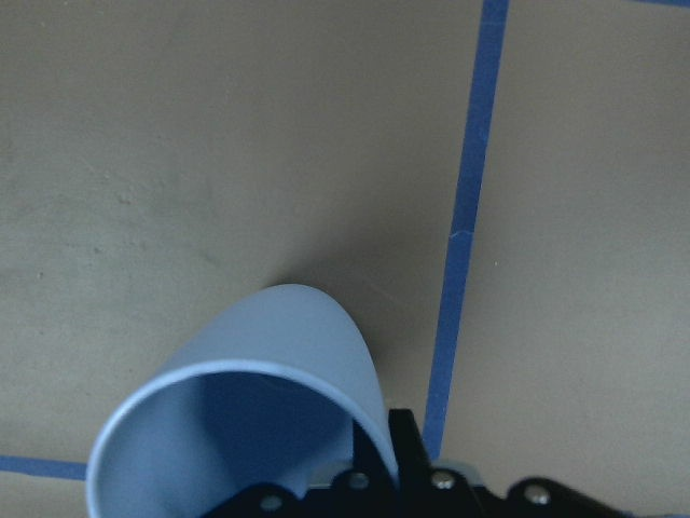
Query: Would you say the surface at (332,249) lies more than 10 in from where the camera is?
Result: no
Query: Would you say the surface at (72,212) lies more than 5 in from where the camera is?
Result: yes
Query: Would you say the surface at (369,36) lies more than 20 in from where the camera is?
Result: no
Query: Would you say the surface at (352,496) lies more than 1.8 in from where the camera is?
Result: yes
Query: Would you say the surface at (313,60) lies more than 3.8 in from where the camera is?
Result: yes
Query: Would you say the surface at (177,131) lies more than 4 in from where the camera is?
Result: yes
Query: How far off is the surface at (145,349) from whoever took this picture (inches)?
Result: 9.0 in
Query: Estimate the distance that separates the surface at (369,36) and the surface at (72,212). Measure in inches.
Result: 5.7 in
